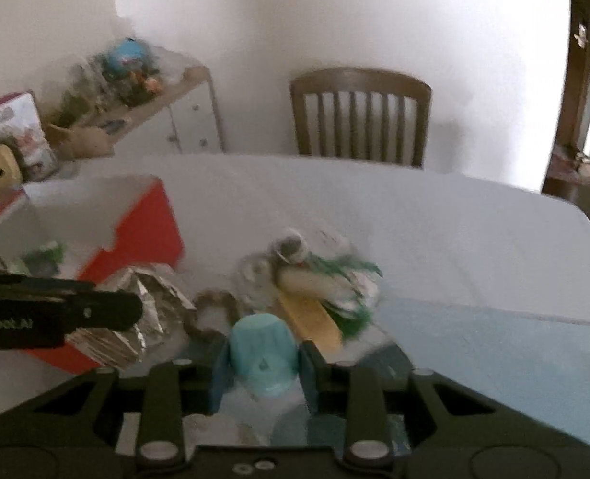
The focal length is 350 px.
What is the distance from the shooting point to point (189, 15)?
1045 mm

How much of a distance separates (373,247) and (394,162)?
0.847 meters

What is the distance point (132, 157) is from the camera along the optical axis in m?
0.698

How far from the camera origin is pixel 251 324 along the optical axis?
13.7cm

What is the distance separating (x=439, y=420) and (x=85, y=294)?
0.137 meters

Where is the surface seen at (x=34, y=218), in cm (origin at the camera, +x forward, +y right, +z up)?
(45.0, -40.5, 4.1)

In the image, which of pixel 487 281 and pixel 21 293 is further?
pixel 487 281

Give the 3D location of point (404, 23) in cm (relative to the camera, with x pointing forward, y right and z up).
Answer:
(94.0, 35.5, 68.2)

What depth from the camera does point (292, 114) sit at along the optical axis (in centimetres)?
122.8

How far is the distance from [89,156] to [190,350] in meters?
0.664

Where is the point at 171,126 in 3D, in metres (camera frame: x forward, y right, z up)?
(0.992, -0.363, 0.345)

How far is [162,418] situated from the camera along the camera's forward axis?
0.207 feet

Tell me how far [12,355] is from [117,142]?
1.942 ft

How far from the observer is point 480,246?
406mm

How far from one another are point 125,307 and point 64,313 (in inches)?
1.44

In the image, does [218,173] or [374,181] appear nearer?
[374,181]

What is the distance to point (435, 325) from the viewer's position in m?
0.323

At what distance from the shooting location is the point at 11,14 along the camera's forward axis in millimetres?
613

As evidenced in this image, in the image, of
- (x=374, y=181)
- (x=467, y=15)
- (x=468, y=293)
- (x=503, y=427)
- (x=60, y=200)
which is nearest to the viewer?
(x=503, y=427)

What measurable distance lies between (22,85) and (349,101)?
1.020 metres

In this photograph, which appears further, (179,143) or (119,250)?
(179,143)

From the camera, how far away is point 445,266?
38.5cm

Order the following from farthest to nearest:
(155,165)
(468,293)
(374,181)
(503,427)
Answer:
(155,165) → (374,181) → (468,293) → (503,427)
